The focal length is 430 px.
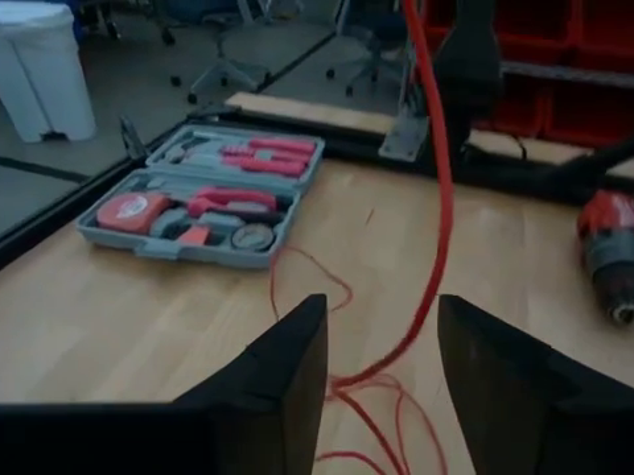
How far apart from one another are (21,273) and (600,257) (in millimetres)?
534

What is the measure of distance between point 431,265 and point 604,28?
175.8cm

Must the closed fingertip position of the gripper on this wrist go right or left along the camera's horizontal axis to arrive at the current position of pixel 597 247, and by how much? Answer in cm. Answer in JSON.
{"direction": "right", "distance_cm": 24.8}

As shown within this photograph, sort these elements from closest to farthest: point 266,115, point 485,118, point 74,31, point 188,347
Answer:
1. point 188,347
2. point 485,118
3. point 266,115
4. point 74,31

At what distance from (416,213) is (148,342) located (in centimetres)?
31.1

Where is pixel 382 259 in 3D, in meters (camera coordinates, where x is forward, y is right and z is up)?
(0.429, 0.066, -0.022)

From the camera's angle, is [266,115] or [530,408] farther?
[266,115]

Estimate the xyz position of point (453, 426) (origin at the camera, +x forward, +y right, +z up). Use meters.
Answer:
(0.288, 0.094, -0.131)

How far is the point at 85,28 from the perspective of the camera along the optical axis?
12.523 ft

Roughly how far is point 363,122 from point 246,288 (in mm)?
397

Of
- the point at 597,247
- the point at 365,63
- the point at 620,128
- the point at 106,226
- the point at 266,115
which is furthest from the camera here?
the point at 365,63

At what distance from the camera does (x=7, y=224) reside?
1785mm

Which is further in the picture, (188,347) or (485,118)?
(485,118)

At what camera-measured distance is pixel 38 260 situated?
42.4 centimetres

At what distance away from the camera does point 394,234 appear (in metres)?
0.461

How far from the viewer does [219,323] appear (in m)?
0.362

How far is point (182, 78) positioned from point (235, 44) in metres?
0.881

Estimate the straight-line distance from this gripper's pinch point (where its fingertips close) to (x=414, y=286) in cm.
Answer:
29.9

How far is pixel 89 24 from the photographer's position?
12.504 ft

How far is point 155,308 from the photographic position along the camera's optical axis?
37.6cm

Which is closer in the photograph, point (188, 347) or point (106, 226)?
point (188, 347)

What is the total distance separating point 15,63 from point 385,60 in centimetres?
242.9

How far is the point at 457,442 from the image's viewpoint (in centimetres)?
27.8

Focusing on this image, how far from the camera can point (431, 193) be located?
0.530 m

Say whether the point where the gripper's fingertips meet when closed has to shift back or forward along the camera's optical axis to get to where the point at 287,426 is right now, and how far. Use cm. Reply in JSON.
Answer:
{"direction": "back", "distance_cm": 4.5}

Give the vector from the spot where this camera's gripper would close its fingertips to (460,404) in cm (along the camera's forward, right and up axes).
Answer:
(-2.0, 1.3, -1.6)

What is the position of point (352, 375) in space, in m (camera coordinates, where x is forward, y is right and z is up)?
(0.321, 0.027, -0.104)
